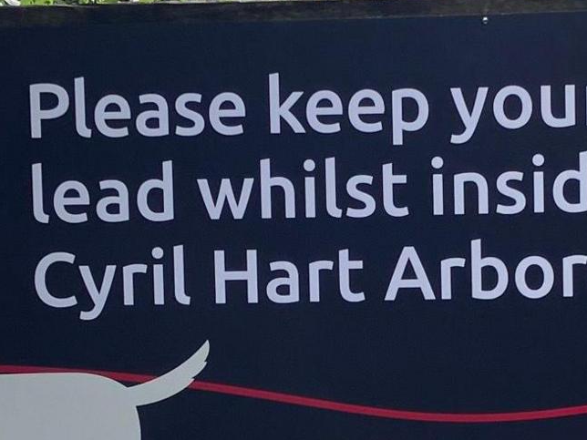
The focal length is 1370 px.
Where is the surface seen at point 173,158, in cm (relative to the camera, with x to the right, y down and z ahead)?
(-22, -11, 263)

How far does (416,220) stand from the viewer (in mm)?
2558

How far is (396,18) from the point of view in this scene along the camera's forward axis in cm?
258

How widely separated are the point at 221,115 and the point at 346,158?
25 centimetres

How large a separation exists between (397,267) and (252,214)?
11.4 inches

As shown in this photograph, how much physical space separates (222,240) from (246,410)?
33 cm

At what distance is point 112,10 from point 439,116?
660 mm

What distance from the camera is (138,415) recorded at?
8.62 ft

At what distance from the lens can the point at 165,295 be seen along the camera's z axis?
8.58 feet

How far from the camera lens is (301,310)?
258cm

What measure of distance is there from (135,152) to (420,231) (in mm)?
562

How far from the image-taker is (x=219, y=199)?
2.60 meters

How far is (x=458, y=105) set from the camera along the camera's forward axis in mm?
2550

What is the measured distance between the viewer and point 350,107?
2.58 m

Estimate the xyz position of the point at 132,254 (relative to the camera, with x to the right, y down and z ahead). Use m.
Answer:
(-0.30, 0.07, 2.64)

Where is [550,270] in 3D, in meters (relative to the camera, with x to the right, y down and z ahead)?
(0.48, 0.09, 2.50)

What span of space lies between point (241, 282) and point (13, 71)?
60 centimetres

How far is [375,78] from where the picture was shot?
2580mm
